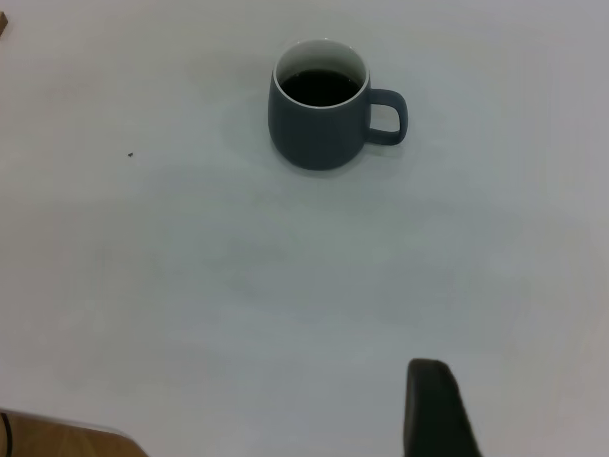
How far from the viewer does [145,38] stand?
650mm

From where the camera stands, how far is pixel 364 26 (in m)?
0.673

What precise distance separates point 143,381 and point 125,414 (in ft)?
0.088

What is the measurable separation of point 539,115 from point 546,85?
0.044 metres

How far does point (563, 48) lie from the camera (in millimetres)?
669

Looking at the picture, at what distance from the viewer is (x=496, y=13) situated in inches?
27.27

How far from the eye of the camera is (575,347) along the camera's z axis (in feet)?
1.627

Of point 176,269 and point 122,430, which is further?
point 176,269

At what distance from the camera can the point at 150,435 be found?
1.464 feet

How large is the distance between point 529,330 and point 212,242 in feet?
0.905

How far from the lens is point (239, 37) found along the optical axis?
65.7 cm

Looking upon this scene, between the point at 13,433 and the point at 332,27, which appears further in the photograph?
the point at 332,27

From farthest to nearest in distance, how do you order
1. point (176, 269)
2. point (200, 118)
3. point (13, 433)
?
point (200, 118) → point (176, 269) → point (13, 433)

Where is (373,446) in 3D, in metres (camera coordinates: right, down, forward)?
(0.051, 0.161, 0.449)

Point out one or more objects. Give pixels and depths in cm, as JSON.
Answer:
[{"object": "cup", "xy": [324, 121], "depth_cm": 50.9}]

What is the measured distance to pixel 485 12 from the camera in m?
0.693

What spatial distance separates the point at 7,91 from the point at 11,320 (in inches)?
9.72

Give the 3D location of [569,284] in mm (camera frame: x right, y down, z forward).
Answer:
(227, 48, 525)
